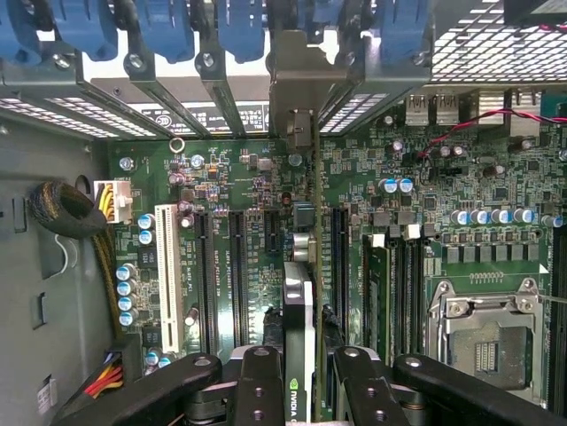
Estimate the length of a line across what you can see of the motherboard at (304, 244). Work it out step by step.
Real size ~ 27.6 cm
Edges: (115, 228), (552, 265)
Apparent size = sqrt((552 - 115)**2 + (265 - 228)**2) = 439 px
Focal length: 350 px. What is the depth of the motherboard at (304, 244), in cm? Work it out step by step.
Distance = focal length * real size / apparent size = 350 * 27.6 / 439 = 22.0 cm
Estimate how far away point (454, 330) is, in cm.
21.9
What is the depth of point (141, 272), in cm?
20.9
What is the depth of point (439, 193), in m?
0.216
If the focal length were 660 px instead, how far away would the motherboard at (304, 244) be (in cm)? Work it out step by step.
Distance = focal length * real size / apparent size = 660 * 27.6 / 439 = 41.5 cm
